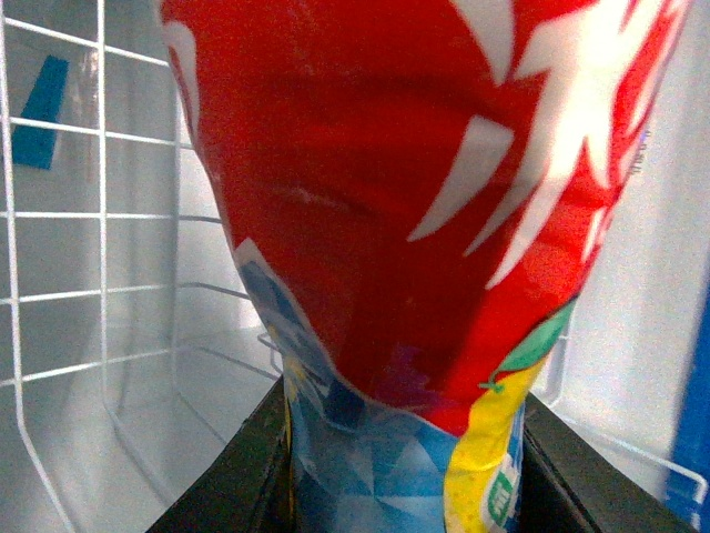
The spot at pixel 489,174 — depth?
1) 5.1 centimetres
2) 46.6 centimetres
3) 10.6 centimetres
4) 22.3 centimetres

1

Find the depth of the spot at pixel 642,341.
1) 6.4 centimetres
2) 19.7 centimetres
3) 34.6 centimetres
4) 11.3 centimetres

3

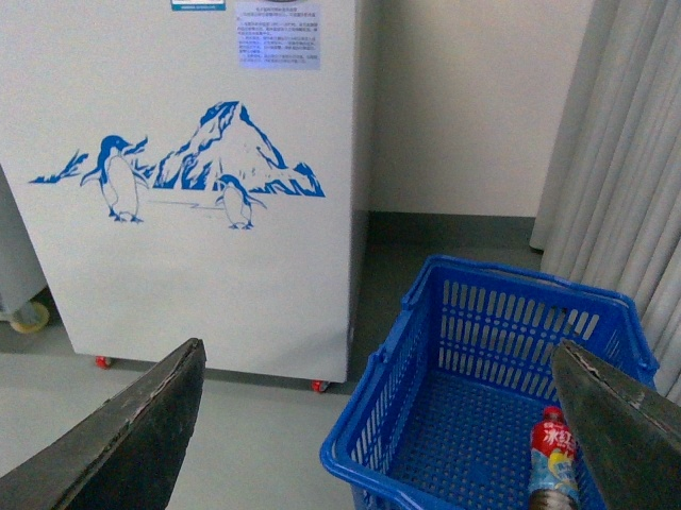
The spot at pixel 545,308 — depth?
1) 30.8 centimetres
2) 67.2 centimetres
3) 146.9 centimetres
4) 320.9 centimetres

2

Find the depth of the spot at pixel 215,57.
1) 26.9 centimetres
2) 51.5 centimetres

2

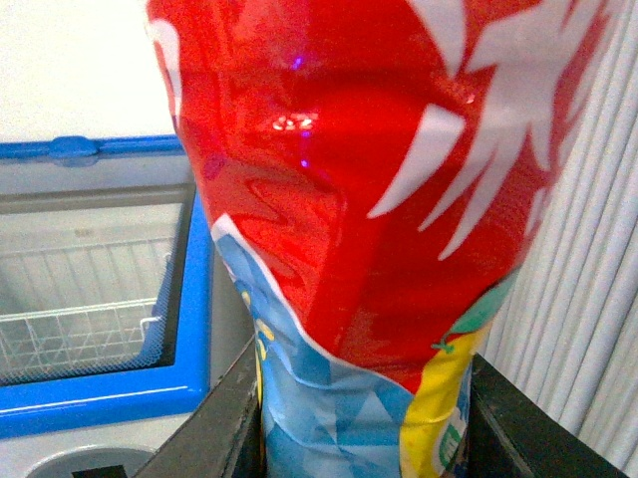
The spot at pixel 482,421 — depth?
1) 4.7 centimetres
2) 7.6 centimetres

2

Find the depth of the spot at pixel 265,387.
1) 4.5 centimetres
2) 17.6 centimetres
3) 7.1 centimetres
4) 11.2 centimetres

3

